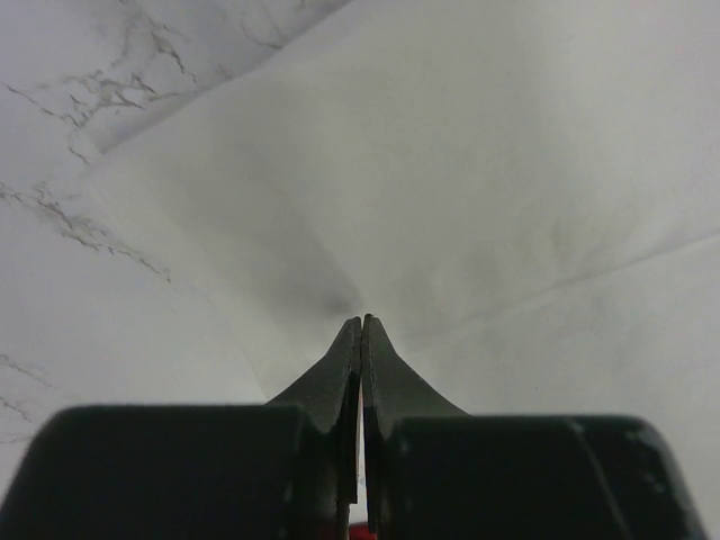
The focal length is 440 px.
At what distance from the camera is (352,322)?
0.460 ft

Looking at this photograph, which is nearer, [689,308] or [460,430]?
[460,430]

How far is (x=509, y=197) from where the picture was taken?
0.465ft

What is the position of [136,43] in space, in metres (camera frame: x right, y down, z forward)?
(-0.065, -0.065, 0.123)

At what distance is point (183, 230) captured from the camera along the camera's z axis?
151 millimetres

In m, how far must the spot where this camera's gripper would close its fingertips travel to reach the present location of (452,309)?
0.037

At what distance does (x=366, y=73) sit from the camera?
0.125m

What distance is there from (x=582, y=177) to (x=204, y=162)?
119 millimetres

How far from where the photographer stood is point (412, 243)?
15.1 cm

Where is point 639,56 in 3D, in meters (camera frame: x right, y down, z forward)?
(0.076, -0.060, 0.121)

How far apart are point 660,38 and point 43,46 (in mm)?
172

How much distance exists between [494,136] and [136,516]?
0.130 meters

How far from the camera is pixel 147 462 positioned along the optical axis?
0.032 metres

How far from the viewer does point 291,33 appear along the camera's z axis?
12.1cm

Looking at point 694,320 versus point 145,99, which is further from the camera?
point 694,320

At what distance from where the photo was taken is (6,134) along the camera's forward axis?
0.449 feet

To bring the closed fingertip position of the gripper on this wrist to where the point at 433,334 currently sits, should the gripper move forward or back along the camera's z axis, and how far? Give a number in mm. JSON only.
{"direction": "forward", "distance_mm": 20}

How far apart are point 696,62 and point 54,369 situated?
0.253m

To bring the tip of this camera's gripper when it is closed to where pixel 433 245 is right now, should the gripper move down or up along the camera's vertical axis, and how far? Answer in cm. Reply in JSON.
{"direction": "up", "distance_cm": 2.7}

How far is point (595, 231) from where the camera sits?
14.7 cm

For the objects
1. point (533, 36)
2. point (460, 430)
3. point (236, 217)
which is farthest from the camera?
point (236, 217)

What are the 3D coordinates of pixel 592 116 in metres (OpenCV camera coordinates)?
(0.067, -0.046, 0.129)

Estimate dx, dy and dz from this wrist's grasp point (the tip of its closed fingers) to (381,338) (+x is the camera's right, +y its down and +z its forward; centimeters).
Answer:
(0.6, 0.0, -2.6)

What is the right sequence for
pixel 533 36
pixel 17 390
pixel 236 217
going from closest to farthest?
1. pixel 533 36
2. pixel 236 217
3. pixel 17 390

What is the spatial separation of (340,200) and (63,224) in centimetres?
9.7

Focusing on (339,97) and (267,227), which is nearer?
(339,97)

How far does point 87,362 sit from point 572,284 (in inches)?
7.65
